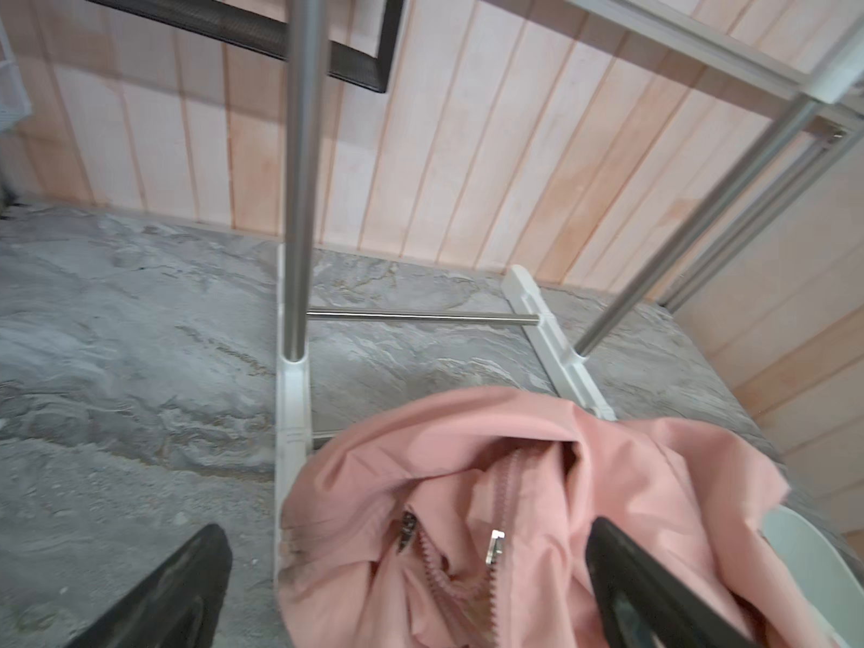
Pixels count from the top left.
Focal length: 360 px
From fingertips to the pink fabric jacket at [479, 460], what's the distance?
14.5 centimetres
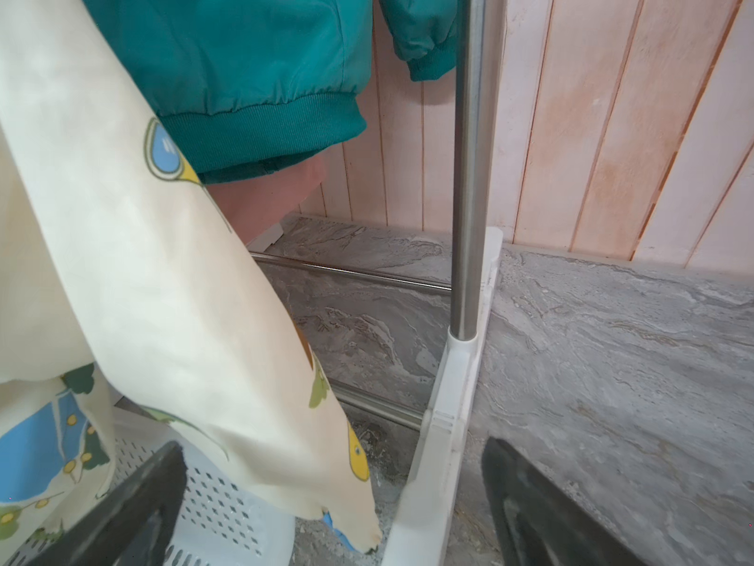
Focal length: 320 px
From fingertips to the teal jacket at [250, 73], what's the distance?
26.7 centimetres
